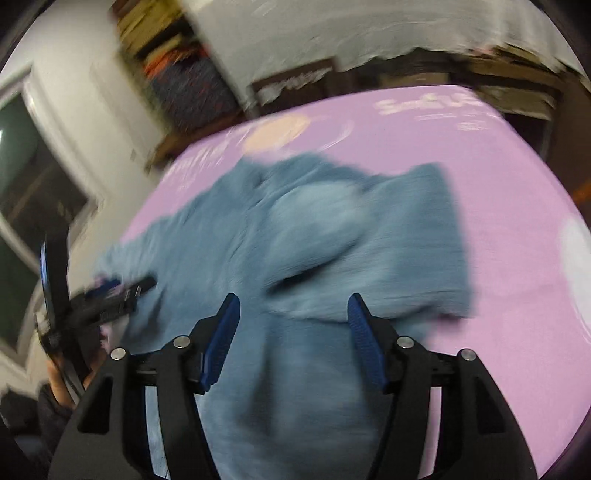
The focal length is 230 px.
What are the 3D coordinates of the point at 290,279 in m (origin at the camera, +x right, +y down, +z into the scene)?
(-0.002, 0.032, 0.188)

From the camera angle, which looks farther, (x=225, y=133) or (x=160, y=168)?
(x=160, y=168)

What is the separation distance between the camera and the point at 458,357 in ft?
0.20

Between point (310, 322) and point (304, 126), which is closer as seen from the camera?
point (310, 322)

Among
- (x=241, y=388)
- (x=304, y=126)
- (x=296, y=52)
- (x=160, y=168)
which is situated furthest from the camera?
(x=160, y=168)

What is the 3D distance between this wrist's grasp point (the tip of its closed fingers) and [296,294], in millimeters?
49

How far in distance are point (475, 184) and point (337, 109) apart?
347mm

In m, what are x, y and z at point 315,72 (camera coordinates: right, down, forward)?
(0.083, -0.642, 0.689)

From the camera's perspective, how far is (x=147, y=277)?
222 mm

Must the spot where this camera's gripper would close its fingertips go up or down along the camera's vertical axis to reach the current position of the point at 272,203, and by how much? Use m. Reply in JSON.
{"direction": "up", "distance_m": 0.079}

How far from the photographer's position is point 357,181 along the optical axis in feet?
0.75

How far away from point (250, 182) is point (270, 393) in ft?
0.83

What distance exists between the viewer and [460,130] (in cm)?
26.9

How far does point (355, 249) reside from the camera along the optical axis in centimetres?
18.0

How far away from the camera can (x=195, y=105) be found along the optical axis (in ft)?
3.82

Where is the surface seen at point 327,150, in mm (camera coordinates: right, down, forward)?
(54, -147, 348)

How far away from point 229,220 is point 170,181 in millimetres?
402

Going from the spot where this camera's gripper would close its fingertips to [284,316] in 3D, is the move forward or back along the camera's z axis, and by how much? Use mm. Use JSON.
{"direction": "forward", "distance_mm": 42}

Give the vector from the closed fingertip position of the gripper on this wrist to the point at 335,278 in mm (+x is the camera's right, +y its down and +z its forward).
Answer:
(31, -7, 44)

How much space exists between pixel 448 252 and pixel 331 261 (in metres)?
0.10

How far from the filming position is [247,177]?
0.30 metres

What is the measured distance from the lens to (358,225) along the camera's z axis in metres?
0.19

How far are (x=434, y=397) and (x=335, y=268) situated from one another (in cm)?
12.7

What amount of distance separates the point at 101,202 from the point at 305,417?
1439mm

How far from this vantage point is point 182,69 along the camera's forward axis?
37.96 inches

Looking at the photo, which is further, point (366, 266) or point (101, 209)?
point (101, 209)

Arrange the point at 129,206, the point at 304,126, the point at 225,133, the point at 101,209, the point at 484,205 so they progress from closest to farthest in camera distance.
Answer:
the point at 484,205 < the point at 304,126 < the point at 225,133 < the point at 101,209 < the point at 129,206
